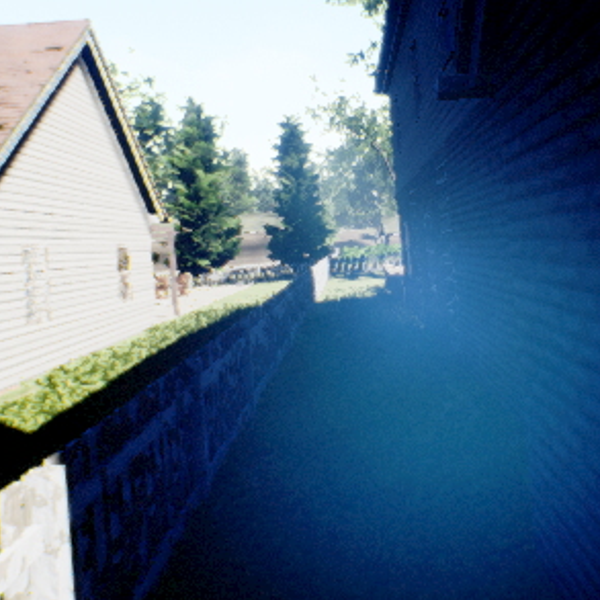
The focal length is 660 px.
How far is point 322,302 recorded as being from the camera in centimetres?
2547

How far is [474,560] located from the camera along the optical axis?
13.7 feet

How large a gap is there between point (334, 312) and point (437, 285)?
7888 mm

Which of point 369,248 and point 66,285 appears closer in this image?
point 66,285

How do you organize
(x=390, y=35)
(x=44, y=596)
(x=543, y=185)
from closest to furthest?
(x=44, y=596) < (x=543, y=185) < (x=390, y=35)

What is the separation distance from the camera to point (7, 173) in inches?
494

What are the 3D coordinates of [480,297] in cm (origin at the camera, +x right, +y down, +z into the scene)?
(233, -5, 822)

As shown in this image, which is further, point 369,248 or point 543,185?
point 369,248

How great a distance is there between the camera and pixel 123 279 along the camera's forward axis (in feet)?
68.9

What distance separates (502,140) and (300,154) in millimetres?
46559

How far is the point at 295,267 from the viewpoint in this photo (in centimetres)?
5107

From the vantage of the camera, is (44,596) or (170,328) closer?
(44,596)

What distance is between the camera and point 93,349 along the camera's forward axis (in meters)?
16.2

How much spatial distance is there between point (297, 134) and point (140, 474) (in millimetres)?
45517

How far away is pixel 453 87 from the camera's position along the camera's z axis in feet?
14.0

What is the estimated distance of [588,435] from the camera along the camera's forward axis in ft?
9.57

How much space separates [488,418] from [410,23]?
8952 mm

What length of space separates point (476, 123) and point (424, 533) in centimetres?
477

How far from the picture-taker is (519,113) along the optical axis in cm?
347

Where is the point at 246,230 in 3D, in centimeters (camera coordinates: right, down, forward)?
(-527, -759, 6905)

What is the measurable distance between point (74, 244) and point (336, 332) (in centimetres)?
630

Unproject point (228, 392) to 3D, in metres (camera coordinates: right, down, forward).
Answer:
(-0.72, 0.94, 7.21)

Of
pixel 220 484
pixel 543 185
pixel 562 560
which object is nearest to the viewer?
pixel 543 185
